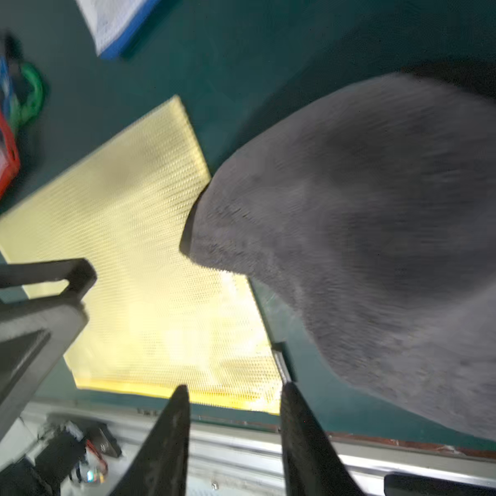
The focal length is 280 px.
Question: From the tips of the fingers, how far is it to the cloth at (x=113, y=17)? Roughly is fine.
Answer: ~214 mm

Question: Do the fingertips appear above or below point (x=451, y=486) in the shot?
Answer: above

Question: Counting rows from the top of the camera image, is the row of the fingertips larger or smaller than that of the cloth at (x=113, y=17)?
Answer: larger

